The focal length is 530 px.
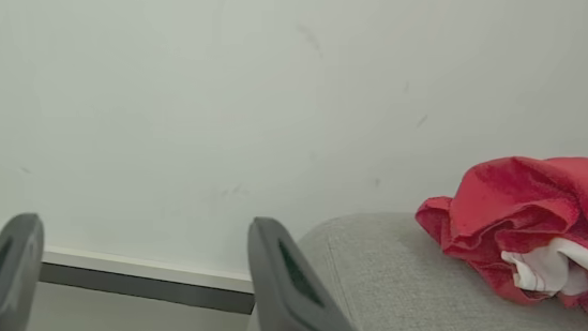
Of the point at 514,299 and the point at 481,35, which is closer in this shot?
the point at 514,299

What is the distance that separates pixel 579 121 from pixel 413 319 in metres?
0.49

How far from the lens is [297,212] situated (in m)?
0.76

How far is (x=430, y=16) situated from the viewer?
67.1cm

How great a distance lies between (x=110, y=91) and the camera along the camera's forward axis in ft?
2.16

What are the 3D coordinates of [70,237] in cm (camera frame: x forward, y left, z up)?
(74.4, 33.6, -10.8)

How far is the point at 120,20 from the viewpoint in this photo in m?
0.62

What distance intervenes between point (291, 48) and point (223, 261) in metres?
0.33

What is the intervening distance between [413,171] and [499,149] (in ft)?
0.34

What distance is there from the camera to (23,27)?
1.998 feet

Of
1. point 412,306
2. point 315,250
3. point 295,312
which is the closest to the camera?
point 295,312

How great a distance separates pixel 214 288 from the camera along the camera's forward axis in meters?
0.81

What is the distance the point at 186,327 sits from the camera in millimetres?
775

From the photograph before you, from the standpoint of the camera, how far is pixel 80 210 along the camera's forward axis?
72.7cm

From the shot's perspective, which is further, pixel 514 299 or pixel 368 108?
pixel 368 108

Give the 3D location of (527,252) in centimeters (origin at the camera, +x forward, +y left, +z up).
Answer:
(37.0, -14.2, -5.5)

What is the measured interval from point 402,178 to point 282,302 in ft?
2.25

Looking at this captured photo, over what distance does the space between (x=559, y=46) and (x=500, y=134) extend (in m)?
0.12

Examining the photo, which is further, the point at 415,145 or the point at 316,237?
the point at 415,145

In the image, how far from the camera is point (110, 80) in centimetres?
65.2

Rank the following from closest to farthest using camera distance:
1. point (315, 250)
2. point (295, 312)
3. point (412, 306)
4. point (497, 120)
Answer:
point (295, 312) → point (412, 306) → point (315, 250) → point (497, 120)

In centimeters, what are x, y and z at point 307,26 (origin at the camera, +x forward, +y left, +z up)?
(65.8, -1.3, 16.5)
